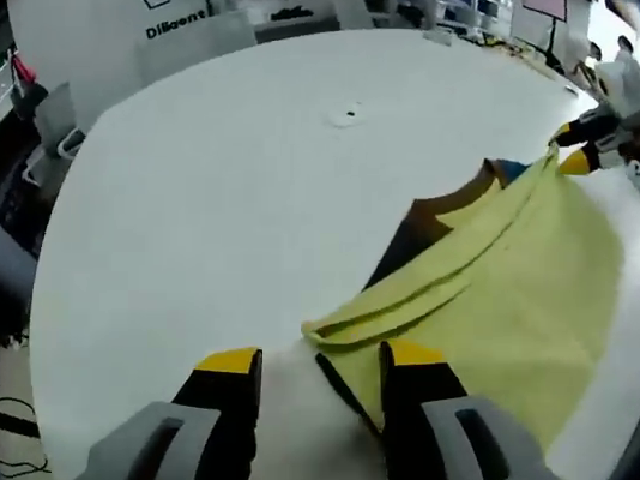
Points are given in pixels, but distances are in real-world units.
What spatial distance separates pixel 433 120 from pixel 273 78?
28.6 centimetres

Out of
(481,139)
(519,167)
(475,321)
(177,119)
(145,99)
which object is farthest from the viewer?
(145,99)

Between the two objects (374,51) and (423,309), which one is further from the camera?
(374,51)

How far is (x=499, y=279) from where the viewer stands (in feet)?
0.492

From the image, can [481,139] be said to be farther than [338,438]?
Yes

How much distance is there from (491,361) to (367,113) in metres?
0.291

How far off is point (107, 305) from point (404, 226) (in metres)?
0.255

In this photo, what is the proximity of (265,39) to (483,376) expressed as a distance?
6.790ft

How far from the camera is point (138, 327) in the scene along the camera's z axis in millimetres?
147

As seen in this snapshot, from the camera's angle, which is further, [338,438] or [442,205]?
[442,205]

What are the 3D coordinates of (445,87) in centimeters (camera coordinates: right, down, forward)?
(22.6, -26.6, 35.0)

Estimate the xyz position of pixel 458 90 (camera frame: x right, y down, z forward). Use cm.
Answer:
(24.9, -25.9, 34.4)

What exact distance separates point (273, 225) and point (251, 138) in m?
0.134

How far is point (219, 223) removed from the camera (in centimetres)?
19.8

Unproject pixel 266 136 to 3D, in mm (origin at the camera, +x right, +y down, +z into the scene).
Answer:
(-60, -118, 268)

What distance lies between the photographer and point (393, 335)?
133 mm

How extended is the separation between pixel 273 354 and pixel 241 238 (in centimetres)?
9.2

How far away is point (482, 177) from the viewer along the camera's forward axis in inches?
8.34

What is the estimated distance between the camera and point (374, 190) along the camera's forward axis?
210 mm

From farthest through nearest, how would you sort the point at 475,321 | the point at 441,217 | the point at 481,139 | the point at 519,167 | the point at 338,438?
the point at 481,139 > the point at 519,167 > the point at 441,217 > the point at 475,321 > the point at 338,438

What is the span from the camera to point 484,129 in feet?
0.888

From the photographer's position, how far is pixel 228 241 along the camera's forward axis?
0.616ft

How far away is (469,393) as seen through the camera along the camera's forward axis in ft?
0.360
